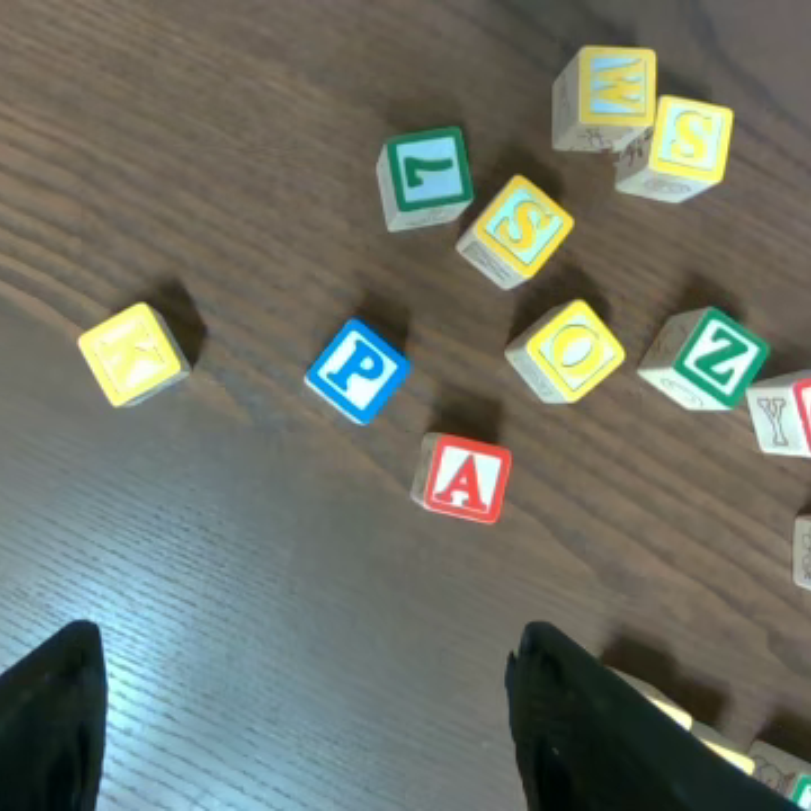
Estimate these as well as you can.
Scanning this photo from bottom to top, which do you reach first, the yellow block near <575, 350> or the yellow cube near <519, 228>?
The yellow block

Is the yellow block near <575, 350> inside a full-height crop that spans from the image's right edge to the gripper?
Yes

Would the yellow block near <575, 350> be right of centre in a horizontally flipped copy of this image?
No

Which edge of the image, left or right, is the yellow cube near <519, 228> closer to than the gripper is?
Right

